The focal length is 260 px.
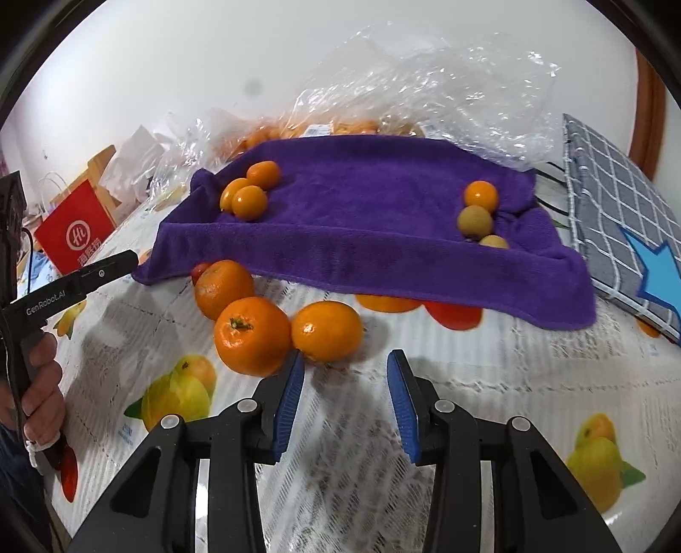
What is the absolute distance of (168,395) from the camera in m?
0.12

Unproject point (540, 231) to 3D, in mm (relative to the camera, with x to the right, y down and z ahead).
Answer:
(141, -42, 147)

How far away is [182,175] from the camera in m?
0.34

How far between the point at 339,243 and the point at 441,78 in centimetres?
31.5

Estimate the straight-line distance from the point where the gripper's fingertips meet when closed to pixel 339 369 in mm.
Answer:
9

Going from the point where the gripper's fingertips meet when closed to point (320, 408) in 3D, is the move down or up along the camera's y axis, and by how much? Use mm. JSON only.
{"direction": "down", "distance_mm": 22}

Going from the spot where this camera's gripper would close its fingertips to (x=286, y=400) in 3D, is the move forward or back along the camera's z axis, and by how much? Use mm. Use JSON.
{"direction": "back", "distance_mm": 49}

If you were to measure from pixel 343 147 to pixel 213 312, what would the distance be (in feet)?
0.84

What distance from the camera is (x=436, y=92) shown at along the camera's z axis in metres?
0.27

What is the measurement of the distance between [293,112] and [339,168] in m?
0.20

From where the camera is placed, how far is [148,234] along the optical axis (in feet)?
0.88

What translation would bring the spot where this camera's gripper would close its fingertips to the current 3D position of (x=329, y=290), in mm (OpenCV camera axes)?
(-12, -36, 41)

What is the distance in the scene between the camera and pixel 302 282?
0.18m

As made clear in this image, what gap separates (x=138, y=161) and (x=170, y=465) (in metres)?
0.68

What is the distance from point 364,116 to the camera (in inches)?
13.72

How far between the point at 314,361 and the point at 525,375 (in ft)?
0.39

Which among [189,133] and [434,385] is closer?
[434,385]

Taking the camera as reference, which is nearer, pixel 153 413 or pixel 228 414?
pixel 228 414

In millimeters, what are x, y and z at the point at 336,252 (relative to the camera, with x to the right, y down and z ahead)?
(-6, -22, 155)

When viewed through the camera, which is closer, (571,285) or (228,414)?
(228,414)

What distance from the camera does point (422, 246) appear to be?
0.455 ft

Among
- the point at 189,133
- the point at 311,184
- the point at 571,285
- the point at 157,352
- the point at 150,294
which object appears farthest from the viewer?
the point at 189,133

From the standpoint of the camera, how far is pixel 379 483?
91 millimetres

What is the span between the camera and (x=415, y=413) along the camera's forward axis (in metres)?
0.07

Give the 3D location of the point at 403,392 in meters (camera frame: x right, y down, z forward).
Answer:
(0.020, 0.036, 0.084)

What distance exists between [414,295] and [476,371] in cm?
6.0

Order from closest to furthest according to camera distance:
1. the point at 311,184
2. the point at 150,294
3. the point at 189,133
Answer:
1. the point at 150,294
2. the point at 311,184
3. the point at 189,133
